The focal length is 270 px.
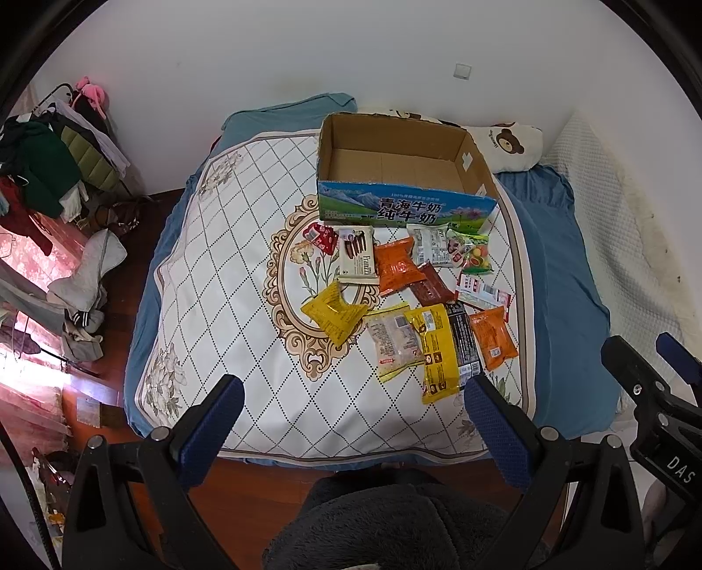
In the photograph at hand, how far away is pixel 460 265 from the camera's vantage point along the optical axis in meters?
0.470

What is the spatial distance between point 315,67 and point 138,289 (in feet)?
5.212

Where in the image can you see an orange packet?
(397, 265)

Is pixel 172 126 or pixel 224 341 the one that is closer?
pixel 224 341

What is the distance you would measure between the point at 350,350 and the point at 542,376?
1.867 feet

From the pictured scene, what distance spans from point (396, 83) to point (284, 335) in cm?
118.4

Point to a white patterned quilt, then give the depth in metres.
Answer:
(228, 281), 0.449 metres

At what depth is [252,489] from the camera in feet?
3.106

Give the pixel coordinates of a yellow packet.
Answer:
[336,314]

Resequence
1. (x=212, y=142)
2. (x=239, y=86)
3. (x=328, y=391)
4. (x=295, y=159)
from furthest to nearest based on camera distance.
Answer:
(x=212, y=142) → (x=239, y=86) → (x=295, y=159) → (x=328, y=391)

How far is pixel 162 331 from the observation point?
1.416 feet

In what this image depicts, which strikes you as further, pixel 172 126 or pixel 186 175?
pixel 186 175

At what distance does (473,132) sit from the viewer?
92.7 cm

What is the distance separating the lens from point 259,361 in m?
0.416

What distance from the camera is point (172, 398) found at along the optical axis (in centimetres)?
38.7

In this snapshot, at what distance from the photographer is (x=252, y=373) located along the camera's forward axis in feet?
1.340

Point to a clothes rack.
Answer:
[48, 162]

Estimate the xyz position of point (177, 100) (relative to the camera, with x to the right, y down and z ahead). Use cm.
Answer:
(-95.4, -105.6, 91.7)

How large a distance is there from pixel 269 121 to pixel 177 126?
670 mm

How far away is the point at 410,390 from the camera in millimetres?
411

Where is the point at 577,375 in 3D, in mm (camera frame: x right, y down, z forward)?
(690, 247, 599)
